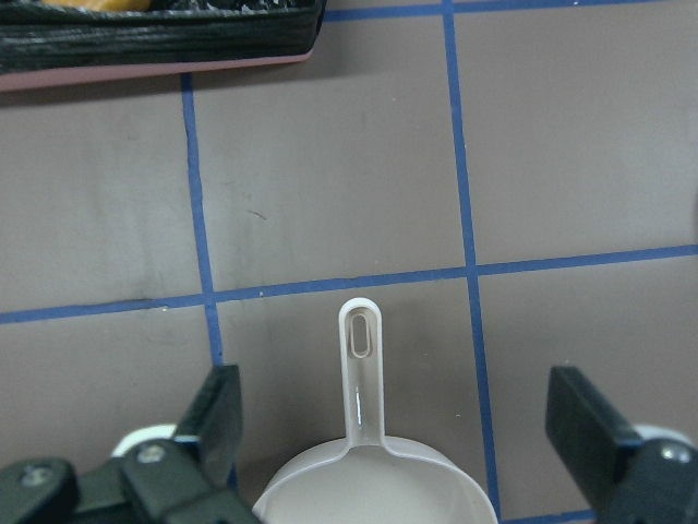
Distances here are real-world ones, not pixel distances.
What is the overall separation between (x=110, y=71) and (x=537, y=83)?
1.216ft

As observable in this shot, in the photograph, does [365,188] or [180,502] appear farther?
[365,188]

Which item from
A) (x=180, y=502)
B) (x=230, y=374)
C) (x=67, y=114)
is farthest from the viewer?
(x=67, y=114)

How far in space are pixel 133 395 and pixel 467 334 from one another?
302 mm

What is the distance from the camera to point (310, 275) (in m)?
0.45

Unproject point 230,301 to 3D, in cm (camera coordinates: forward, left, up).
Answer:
(44.9, 11.0, -3.7)

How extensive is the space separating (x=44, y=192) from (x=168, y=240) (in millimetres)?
116

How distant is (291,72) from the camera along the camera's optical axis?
17.90 inches

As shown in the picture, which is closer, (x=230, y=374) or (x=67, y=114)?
(x=230, y=374)

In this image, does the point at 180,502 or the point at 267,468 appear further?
the point at 267,468

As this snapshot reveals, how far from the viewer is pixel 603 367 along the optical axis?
1.524 feet

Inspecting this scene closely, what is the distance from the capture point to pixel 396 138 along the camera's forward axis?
45.9cm

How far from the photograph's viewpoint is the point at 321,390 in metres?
0.45

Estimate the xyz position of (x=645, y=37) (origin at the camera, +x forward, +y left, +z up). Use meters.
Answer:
(0.471, -0.273, 0.209)

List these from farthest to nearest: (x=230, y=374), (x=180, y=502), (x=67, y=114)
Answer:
(x=67, y=114) > (x=230, y=374) > (x=180, y=502)

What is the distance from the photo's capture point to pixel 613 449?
10.8cm

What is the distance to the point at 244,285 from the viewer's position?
450mm

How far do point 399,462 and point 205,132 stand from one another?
0.34 meters

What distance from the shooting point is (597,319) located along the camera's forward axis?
46.5 cm

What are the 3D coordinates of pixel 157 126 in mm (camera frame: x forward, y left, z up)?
(448, 174, 119)

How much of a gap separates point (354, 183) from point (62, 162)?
25.9 centimetres

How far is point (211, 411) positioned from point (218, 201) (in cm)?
35.5

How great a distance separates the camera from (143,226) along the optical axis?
0.45 meters
